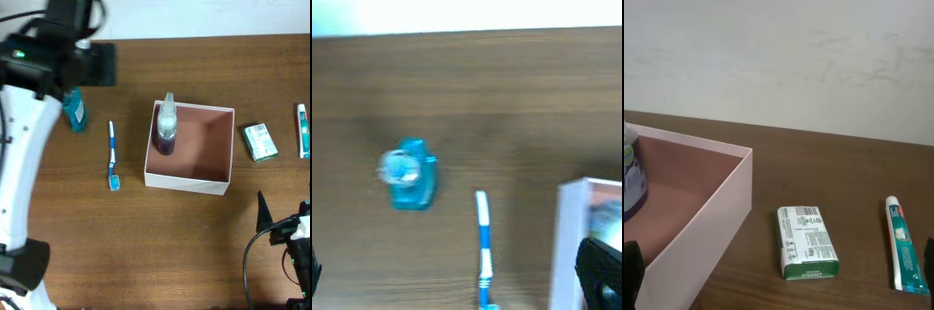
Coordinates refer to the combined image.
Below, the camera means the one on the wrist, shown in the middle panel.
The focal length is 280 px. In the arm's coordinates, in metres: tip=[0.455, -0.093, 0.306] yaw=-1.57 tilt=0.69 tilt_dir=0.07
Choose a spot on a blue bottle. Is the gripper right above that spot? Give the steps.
Blue bottle: pixel (407, 175)
Where the gripper would land: (463, 228)
Offset right in the image ≈ -0.047 m
Offset up in the image ≈ 0.051 m
Image right, in the arm's axes = (cos(yaw), sin(yaw)) = (cos(-1.57), sin(-1.57)) = (0.001, -1.000)
Image up, in the arm's axes = (-sin(yaw), cos(yaw)) = (1.000, 0.001)
Move = offset right * image right + offset up * image up = -0.047 * (0.001, -1.000) + 0.051 * (1.000, 0.001) = (0.051, 0.047) m
Target = tip + move = (0.455, -0.093) + (0.051, 0.047) = (0.506, -0.046) m
Length of the move = sqrt(0.051^2 + 0.047^2) = 0.069 m
Lined up (within 0.02 m)? 0.069 >= 0.02, so no
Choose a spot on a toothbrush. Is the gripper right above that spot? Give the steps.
Toothbrush: pixel (482, 250)
Where the gripper would land: (463, 228)
Offset right in the image ≈ 0.028 m
Offset up in the image ≈ -0.028 m
Image right, in the arm's axes = (cos(yaw), sin(yaw)) = (cos(-1.57), sin(-1.57)) = (0.001, -1.000)
Image up, in the arm's axes = (-sin(yaw), cos(yaw)) = (1.000, 0.001)
Move = offset right * image right + offset up * image up = 0.028 * (0.001, -1.000) + (-0.028) * (1.000, 0.001) = (-0.028, -0.028) m
Target = tip + move = (0.455, -0.093) + (-0.028, -0.028) = (0.427, -0.121) m
Length of the move = sqrt((-0.028)^2 + (-0.028)^2) = 0.040 m
Lined up (within 0.02 m)? 0.040 >= 0.02, so no
